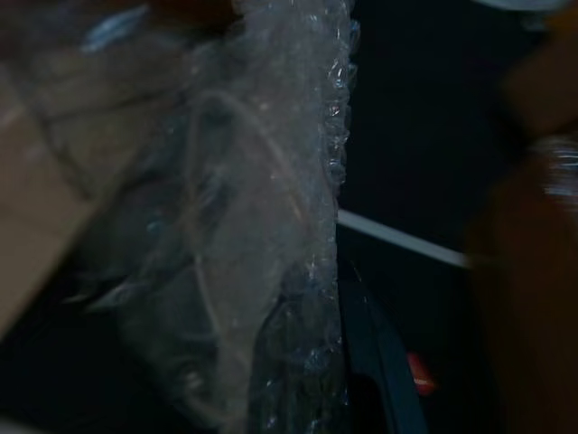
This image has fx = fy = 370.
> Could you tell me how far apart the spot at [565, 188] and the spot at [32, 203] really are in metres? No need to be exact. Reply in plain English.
Looks like 1.03 meters.
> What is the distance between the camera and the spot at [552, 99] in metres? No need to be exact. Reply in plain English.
That's 0.92 meters.
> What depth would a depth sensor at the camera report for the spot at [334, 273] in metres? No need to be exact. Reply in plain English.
Depth: 0.09 meters.
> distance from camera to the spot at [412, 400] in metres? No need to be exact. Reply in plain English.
Somewhere near 0.07 meters.
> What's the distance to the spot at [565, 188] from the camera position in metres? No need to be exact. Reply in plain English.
I'd say 0.55 meters.
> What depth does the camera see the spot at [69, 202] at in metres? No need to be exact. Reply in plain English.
It's 0.81 meters away.
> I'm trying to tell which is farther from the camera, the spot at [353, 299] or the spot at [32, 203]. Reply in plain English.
The more distant is the spot at [32, 203].
